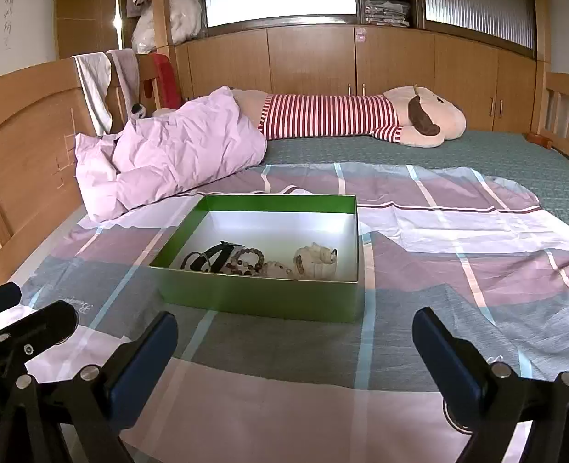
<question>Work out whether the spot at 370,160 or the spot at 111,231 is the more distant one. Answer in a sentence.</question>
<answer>For the spot at 370,160 versus the spot at 111,231, the deeper object is the spot at 370,160.</answer>
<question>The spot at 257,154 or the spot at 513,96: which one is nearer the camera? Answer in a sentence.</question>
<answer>The nearer to the camera, of the spot at 257,154 and the spot at 513,96, is the spot at 257,154.</answer>
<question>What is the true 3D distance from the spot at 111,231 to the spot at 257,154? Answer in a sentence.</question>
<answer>Between the spot at 111,231 and the spot at 257,154, the distance is 0.442 m.</answer>
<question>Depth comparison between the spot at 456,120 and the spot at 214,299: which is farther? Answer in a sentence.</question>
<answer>Of the spot at 456,120 and the spot at 214,299, the one sitting further away is the spot at 456,120.</answer>
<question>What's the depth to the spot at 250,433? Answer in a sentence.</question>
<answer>The distance from the camera to the spot at 250,433 is 0.227 m.</answer>
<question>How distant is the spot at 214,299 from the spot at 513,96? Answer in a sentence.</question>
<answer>The vector from the spot at 513,96 to the spot at 214,299 has a length of 1.630 m.</answer>
